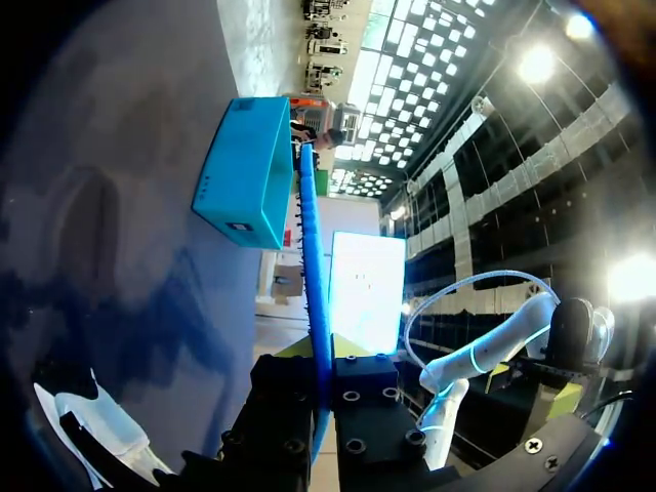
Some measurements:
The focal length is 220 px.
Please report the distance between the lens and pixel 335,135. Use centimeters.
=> Around 191.6 centimeters.
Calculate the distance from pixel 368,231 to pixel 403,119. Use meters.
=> About 6.030 meters.
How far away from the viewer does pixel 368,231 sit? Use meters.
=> Approximately 2.575 meters.
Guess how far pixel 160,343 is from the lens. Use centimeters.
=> I'd say 24.5 centimeters.
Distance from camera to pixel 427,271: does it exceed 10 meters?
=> no
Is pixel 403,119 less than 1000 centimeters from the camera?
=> yes
